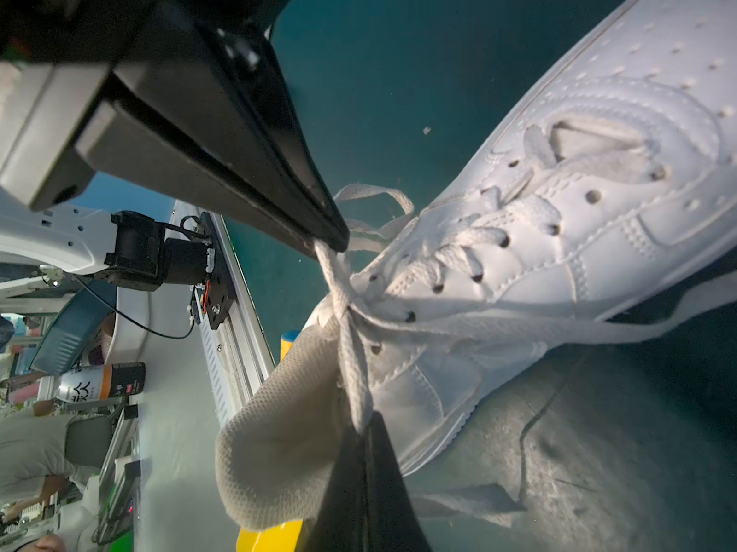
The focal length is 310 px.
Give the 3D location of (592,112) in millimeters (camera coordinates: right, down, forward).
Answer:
(68, -47, 93)

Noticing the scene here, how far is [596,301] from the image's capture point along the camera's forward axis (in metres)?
0.10

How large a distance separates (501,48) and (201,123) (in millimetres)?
193

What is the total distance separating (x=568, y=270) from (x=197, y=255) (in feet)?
1.52

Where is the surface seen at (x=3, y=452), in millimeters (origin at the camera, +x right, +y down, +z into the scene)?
(-1934, 874, 1650)

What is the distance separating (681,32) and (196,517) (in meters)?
0.59

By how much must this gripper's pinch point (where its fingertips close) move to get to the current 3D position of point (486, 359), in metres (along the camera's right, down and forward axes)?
(0.045, -0.017, 0.013)

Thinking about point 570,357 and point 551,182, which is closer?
point 551,182

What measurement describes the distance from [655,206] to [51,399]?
2.954 feet

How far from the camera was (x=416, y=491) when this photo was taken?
0.20 m

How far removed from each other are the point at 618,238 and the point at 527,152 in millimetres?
37

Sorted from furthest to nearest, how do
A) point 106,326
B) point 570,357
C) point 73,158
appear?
1. point 106,326
2. point 570,357
3. point 73,158

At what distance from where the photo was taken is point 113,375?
0.65m

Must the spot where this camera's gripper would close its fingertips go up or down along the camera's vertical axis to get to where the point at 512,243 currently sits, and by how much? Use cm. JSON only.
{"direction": "up", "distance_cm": 5.3}

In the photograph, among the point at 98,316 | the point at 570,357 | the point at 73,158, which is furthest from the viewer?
the point at 98,316

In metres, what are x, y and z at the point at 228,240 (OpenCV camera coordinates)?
(-0.208, -0.051, 0.450)

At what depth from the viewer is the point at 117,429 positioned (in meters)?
0.72

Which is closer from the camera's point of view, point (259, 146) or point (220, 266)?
point (259, 146)

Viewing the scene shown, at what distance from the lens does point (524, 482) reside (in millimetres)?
165

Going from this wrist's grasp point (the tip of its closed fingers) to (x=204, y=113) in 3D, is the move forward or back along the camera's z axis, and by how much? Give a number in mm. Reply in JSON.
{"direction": "back", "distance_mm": 23}

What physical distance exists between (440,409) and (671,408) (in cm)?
9.5

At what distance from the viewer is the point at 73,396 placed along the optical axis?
60.6cm

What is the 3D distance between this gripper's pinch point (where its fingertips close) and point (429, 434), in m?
0.04

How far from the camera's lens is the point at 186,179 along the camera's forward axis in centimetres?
8.7

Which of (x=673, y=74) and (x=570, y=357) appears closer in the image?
(x=673, y=74)

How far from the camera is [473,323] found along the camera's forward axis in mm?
101

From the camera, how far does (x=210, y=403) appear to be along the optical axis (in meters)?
0.44
